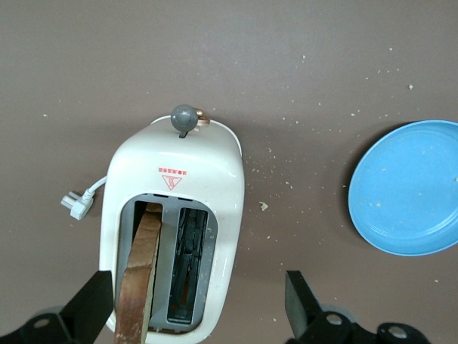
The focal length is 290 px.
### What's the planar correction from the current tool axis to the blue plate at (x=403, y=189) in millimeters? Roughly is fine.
275 millimetres right; 6 millimetres up

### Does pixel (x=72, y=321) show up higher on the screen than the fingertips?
no

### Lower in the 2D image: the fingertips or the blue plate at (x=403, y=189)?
the fingertips

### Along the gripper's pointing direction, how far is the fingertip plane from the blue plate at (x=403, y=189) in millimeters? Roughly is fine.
255 millimetres

